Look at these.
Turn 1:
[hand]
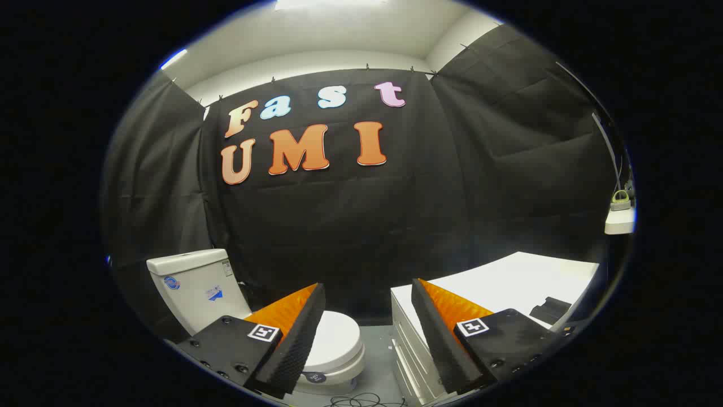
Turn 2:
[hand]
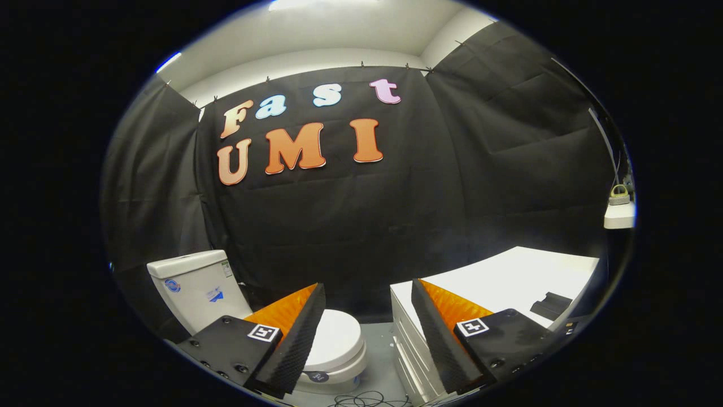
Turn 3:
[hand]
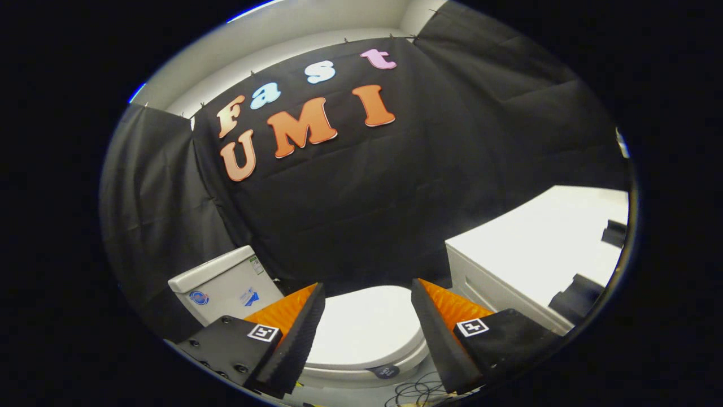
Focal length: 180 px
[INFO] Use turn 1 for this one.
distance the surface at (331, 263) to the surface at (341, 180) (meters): 0.633
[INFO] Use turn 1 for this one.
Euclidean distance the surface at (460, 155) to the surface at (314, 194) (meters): 1.017
